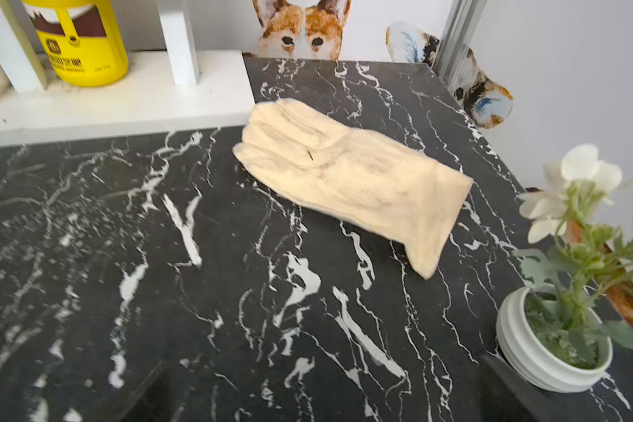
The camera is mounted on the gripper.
**How far left or right should I steer the arm to line up with the glove? Say it as you would aloud.**
right by twenty-three millimetres

**Going 110 millimetres along the direction the fingers point: short of the glove still? (yes/no)**
yes

